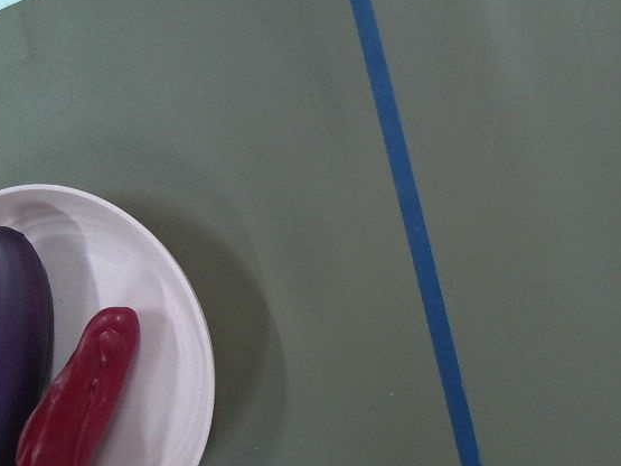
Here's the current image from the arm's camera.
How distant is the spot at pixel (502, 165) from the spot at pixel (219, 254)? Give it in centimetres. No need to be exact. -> Roughly 15 centimetres
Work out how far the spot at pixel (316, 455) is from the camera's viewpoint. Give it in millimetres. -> Roughly 276 millimetres
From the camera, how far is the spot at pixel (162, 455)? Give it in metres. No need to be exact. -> Roughly 0.29 metres
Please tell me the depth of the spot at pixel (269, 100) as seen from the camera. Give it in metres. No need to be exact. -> Roughly 0.28 metres
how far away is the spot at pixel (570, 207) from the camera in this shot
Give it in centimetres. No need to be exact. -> Roughly 24 centimetres
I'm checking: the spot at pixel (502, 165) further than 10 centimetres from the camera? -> Yes
